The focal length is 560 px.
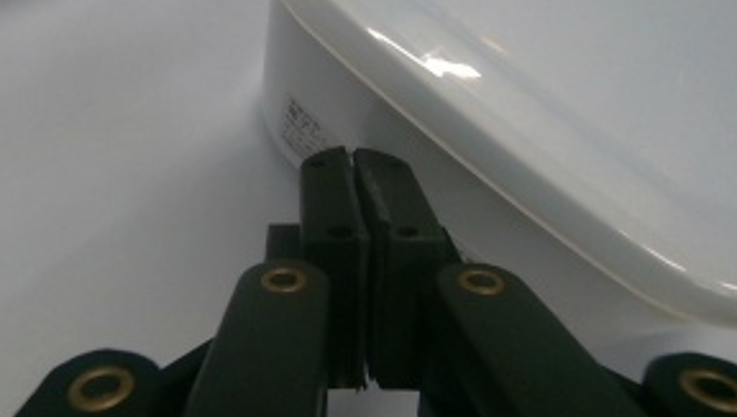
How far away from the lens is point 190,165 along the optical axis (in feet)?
0.44

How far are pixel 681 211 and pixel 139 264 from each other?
0.346 feet

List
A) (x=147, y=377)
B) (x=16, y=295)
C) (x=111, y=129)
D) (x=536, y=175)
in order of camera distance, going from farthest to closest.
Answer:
(x=111, y=129), (x=16, y=295), (x=536, y=175), (x=147, y=377)

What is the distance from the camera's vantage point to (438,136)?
3.61 inches

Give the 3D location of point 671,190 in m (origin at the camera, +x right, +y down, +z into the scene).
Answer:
(0.047, -0.003, 0.093)

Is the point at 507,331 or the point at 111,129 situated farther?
the point at 111,129

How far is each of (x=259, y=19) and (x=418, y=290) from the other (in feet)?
0.35

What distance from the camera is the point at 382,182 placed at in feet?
0.32

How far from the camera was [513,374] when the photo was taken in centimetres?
6.2

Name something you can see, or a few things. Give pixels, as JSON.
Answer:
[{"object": "container", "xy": [564, 67]}]

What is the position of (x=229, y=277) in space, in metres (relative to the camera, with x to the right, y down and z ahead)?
(-0.032, 0.016, 0.125)

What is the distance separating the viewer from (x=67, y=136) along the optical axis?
0.13 meters

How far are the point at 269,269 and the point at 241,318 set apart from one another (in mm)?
11

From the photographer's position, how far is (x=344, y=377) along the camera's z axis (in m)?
0.09

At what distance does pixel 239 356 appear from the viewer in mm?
62

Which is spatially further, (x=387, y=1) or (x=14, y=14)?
(x=14, y=14)

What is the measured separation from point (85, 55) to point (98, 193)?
0.133ft

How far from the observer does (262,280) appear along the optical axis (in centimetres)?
7.7
